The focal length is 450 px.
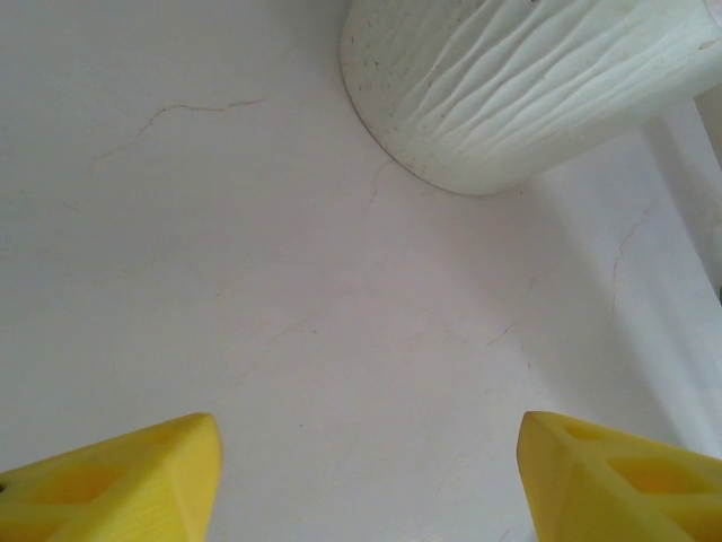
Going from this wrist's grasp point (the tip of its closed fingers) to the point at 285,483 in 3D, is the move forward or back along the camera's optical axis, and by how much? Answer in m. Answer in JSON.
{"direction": "forward", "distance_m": 0.166}

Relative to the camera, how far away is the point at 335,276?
310mm

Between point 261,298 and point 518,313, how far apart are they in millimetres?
216

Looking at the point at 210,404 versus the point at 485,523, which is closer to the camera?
the point at 210,404

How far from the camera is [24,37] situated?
10.43 inches

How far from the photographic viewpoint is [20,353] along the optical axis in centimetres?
22.3

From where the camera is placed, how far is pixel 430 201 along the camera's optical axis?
365mm

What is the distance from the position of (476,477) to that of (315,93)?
1.018ft

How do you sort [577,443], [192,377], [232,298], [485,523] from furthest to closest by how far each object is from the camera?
[485,523] > [232,298] > [192,377] > [577,443]

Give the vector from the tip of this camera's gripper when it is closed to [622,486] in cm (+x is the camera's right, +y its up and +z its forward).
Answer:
(3.5, 0.4, -3.1)

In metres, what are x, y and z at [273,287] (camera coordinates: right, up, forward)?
(-0.057, -0.011, 0.288)

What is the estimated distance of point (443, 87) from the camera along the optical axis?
0.916ft

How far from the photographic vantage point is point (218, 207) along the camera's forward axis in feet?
0.942

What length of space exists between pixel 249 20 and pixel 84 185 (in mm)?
180

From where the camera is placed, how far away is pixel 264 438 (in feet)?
0.857

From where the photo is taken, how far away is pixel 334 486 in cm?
27.1

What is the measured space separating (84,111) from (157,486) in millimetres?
275

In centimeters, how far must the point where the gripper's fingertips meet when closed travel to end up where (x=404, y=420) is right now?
22.1

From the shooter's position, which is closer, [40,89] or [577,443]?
[577,443]

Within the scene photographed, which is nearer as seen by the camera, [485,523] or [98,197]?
[98,197]

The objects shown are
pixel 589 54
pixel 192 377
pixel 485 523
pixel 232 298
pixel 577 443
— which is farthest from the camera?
pixel 485 523

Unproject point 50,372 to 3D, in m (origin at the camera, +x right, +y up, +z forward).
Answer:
(-0.160, -0.052, 0.226)

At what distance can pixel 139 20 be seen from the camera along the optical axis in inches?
11.78

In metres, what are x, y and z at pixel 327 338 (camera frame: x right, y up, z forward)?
(-0.023, -0.045, 0.295)

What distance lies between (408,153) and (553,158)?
0.105 metres

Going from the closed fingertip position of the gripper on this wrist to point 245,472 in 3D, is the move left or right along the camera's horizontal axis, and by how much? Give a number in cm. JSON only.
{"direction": "left", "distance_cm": 6.8}

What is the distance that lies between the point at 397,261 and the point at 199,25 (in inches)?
8.82
